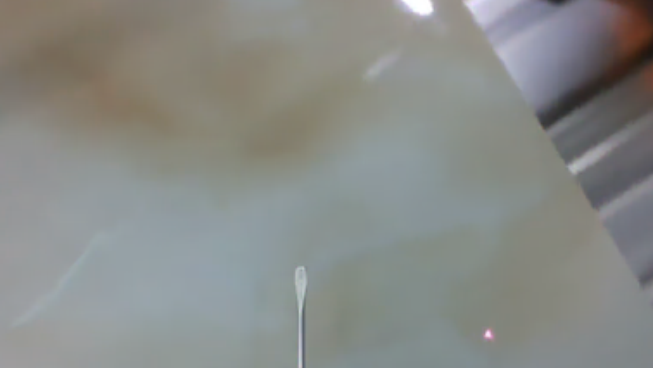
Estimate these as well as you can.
From where the picture was taken, the spot at x=327, y=170 is about 31 cm away.
The photo places the spot at x=220, y=78 at a depth of 30 cm.
Judging by eye, the spot at x=351, y=11 is 31 cm from the camera.
A string stretched from the spot at x=80, y=104 to the spot at x=151, y=197 would measure 4 cm.
The camera sees the spot at x=151, y=197 at a depth of 30 cm.
